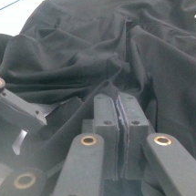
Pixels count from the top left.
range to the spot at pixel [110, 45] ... 23.5 centimetres
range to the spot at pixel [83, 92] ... 19.2 centimetres
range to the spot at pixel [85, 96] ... 19.3 centimetres
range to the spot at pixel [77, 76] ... 19.2 centimetres
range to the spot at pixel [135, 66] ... 20.7 centimetres
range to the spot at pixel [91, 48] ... 22.6 centimetres
